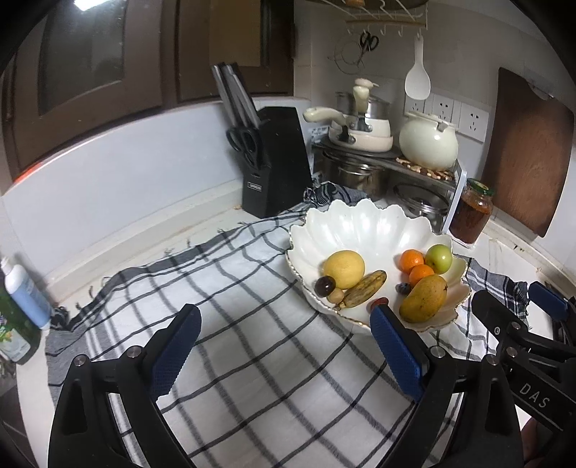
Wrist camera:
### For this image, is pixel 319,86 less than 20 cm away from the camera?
Nope.

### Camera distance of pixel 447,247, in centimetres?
28.6

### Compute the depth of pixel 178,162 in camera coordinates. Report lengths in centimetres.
38.2

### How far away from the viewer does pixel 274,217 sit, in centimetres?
43.8

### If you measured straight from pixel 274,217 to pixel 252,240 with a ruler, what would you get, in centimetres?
7.2

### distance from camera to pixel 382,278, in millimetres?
295

